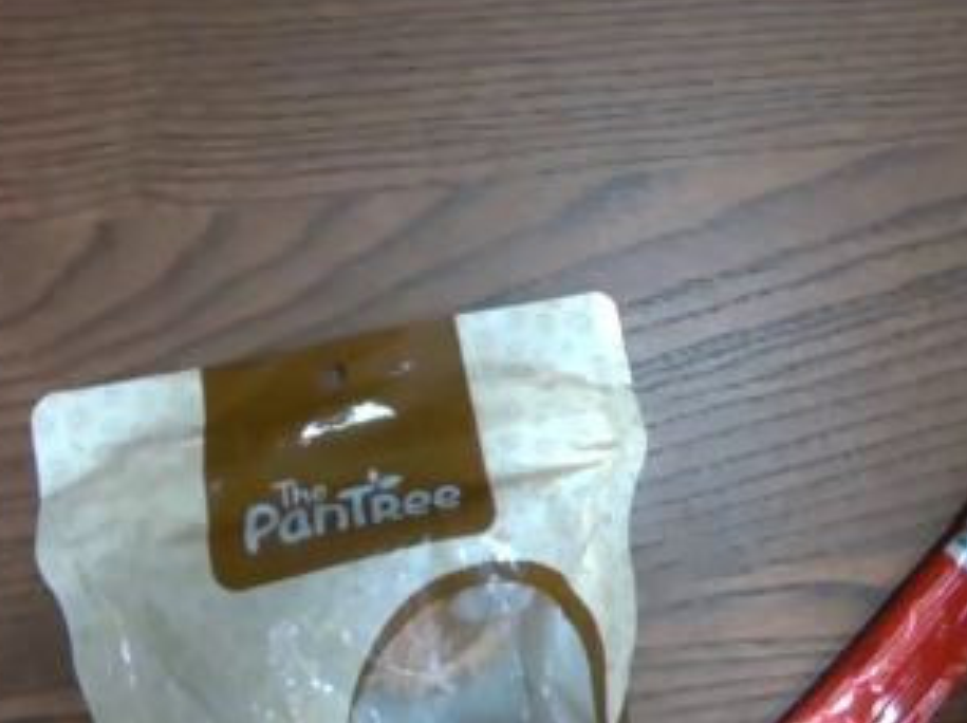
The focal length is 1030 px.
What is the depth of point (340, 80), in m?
0.290
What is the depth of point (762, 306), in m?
0.303
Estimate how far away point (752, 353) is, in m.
0.302
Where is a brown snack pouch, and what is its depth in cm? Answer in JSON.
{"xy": [340, 566], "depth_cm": 25.1}
